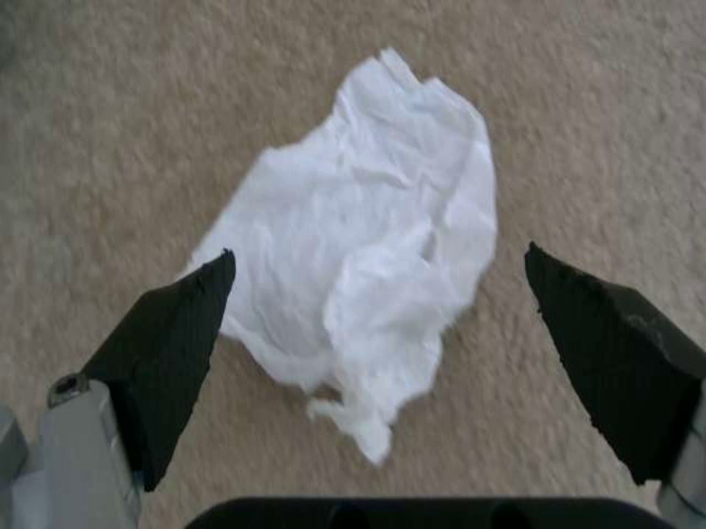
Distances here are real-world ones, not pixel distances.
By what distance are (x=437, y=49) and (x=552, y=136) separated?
0.063m

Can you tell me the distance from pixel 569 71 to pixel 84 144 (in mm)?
217

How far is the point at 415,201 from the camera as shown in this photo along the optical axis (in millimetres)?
151

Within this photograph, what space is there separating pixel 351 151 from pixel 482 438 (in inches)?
4.23

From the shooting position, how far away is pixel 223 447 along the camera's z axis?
14.2 centimetres

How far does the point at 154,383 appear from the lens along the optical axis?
0.250 feet

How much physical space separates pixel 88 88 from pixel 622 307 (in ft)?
0.631

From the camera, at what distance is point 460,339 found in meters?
0.156

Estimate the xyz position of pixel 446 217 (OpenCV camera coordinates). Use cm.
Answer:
(3.9, -1.5, 14.9)

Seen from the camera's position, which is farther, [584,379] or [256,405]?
[256,405]

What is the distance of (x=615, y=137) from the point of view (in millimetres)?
172

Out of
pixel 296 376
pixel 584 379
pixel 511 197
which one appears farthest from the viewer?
pixel 511 197

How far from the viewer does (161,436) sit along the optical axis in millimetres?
78

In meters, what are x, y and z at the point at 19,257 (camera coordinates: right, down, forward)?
(-0.128, -0.002, 0.138)

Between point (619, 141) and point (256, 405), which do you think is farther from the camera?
point (619, 141)

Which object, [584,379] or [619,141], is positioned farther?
[619,141]

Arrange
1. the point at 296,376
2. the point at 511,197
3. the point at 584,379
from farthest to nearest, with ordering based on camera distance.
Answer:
the point at 511,197, the point at 296,376, the point at 584,379

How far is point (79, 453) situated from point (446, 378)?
127 mm

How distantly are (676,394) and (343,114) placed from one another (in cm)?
12.8

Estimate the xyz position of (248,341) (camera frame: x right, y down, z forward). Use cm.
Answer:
(-4.0, 2.2, 13.8)

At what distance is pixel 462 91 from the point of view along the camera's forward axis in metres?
0.165

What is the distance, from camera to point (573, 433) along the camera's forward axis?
0.158 metres

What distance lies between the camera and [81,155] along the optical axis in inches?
5.65
